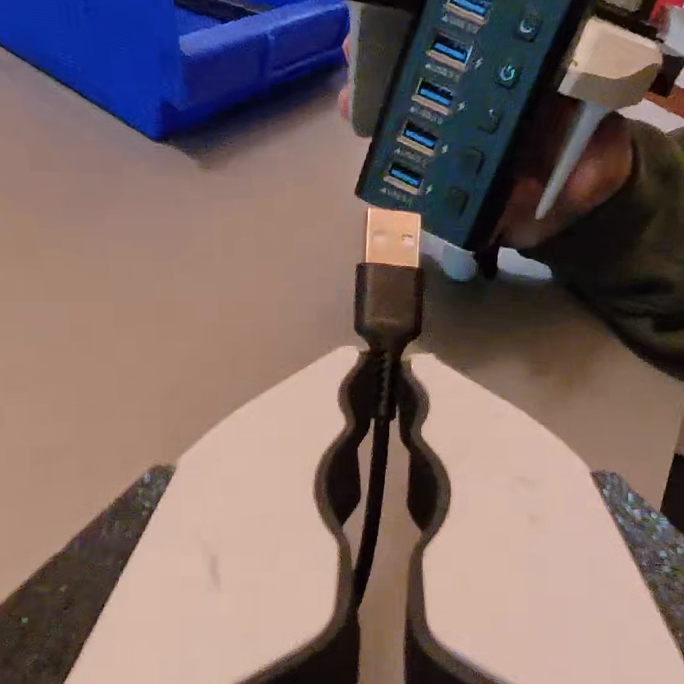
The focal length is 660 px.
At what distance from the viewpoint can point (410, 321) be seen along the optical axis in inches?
5.70

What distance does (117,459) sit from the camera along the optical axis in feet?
0.701

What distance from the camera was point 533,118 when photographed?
21.2cm

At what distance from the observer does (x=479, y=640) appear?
0.066 m

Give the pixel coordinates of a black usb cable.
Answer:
(373, 488)

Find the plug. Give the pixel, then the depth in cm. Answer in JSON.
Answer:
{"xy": [392, 262], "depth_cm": 15.0}

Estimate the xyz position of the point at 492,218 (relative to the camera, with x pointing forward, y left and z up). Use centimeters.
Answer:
(23.1, -5.3, 4.0)

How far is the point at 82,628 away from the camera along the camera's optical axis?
71mm

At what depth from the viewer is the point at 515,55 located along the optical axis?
0.208 meters

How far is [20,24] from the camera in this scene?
13.75 inches

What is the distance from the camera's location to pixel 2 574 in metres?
0.180
